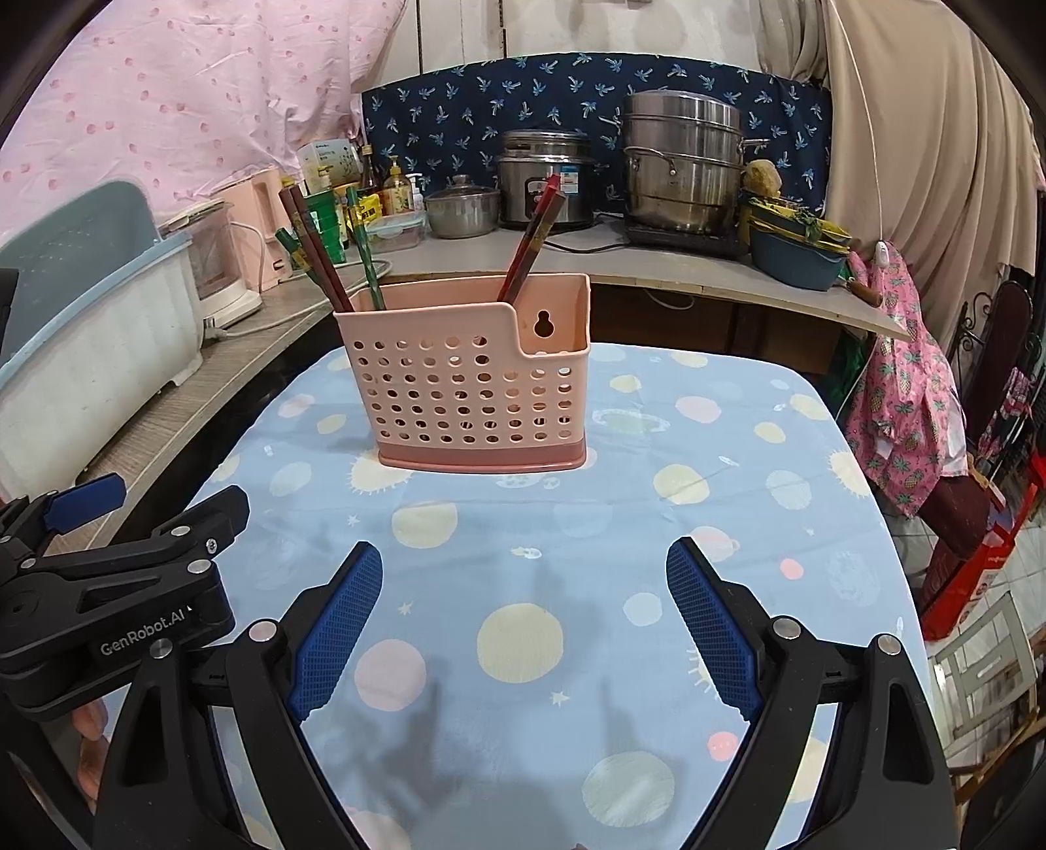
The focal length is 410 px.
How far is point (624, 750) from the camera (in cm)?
16.6
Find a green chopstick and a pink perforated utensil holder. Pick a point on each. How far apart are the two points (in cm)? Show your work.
Green chopstick: pixel (354, 199), depth ~ 26.9 cm
Pink perforated utensil holder: pixel (470, 382), depth ~ 28.6 cm
Difference in the image plane ~ 18.7 cm
Depth difference = 28.6 - 26.9 = 1.7 cm
Straight-line distance = sqrt(difference in the image plane**2 + depth difference**2) = sqrt(18.7**2 + 1.7**2) = 18.8 cm
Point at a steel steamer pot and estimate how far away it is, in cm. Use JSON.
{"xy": [684, 140], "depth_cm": 60.1}
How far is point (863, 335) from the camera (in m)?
0.648
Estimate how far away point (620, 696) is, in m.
0.192
